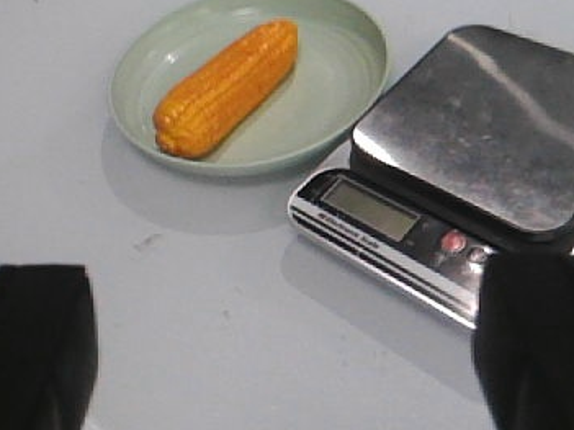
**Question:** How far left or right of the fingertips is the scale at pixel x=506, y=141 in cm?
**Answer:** For the scale at pixel x=506, y=141: 12.9 cm right.

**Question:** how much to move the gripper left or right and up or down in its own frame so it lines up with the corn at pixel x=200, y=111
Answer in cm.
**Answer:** You'd move 4.8 cm left and 11.6 cm down.

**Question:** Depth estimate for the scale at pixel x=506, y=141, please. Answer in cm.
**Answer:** Roughly 45.2 cm.

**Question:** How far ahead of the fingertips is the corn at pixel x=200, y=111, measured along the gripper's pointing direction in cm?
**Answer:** That'd be 37.4 cm.

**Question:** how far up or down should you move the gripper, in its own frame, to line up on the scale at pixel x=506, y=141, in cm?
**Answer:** It's 11.1 cm down in the gripper's frame.

